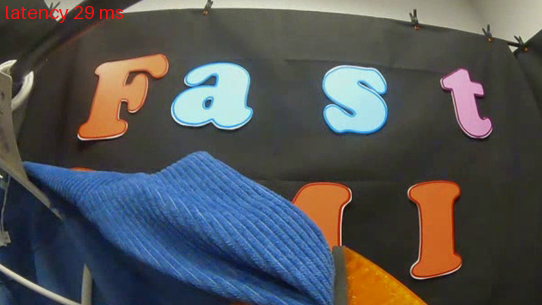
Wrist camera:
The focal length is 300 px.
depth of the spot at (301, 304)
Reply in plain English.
Depth: 9.3 centimeters.
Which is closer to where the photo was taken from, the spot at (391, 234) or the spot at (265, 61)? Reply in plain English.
Going with the spot at (391, 234).
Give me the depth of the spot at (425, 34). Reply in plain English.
About 108.8 centimeters from the camera.
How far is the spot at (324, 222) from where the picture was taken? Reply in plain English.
72.2 centimeters from the camera.
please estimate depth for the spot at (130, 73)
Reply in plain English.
Its depth is about 98.1 centimeters.
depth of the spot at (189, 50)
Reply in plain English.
The depth is 102.9 centimeters.
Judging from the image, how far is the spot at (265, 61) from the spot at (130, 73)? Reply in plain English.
52.1 centimeters
